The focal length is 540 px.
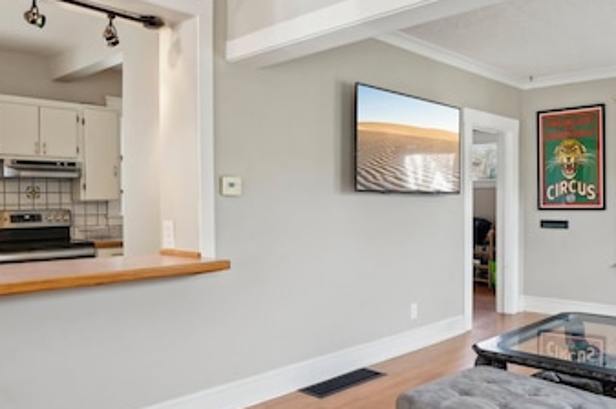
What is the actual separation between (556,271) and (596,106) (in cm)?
178

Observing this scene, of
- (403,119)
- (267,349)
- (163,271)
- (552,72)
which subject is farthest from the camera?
(552,72)

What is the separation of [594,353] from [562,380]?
0.23m

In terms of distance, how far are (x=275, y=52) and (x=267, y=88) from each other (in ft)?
1.67

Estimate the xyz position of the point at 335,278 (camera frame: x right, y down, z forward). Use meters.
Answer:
(0.22, 0.53, 3.92)

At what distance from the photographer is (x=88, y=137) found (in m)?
5.51

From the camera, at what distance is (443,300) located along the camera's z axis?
15.6ft

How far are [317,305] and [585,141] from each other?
11.2 ft

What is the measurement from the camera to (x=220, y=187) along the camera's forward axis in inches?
130

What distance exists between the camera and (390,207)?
4.31 meters

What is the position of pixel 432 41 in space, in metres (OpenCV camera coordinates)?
(1.05, -1.36, 4.39)

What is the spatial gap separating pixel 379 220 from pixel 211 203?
4.85 feet

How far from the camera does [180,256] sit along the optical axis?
10.9 ft

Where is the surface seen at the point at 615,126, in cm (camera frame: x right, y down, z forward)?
(308, -78, 500)

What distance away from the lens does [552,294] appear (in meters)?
5.52

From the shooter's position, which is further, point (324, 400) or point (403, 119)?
point (403, 119)

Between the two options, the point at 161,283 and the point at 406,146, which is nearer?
the point at 161,283

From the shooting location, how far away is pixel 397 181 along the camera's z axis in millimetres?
4173

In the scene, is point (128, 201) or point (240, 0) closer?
point (240, 0)

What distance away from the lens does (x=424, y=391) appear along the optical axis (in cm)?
222

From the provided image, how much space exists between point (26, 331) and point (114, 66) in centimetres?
301

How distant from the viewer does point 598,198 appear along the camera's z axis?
202 inches

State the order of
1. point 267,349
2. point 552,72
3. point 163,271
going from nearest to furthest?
point 163,271, point 267,349, point 552,72
